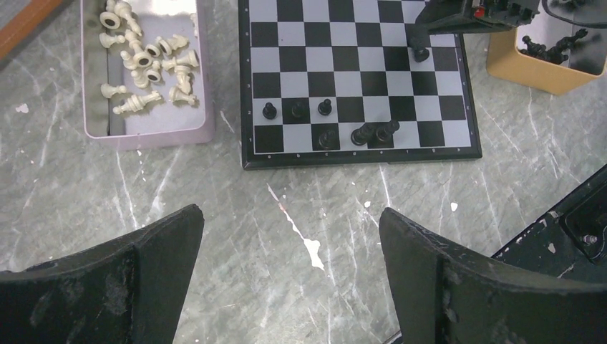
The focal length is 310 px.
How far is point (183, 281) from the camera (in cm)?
12.5
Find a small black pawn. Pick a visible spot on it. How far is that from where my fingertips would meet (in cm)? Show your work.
Where the fingertips would meet: pixel (289, 210), depth ~ 14.9 cm
Small black pawn: pixel (361, 135), depth ~ 33.6 cm
Forward = object depth - fingertip depth = 33.6 - 14.9 = 18.7 cm
Right of the fingertips ~ 7.0 cm
Down from the fingertips ~ -5.9 cm
Total distance = sqrt(forward**2 + right**2 + down**2) = sqrt(18.7**2 + 7.0**2 + (-5.9)**2) = 20.8 cm
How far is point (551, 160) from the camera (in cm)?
39.1
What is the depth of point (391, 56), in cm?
37.3
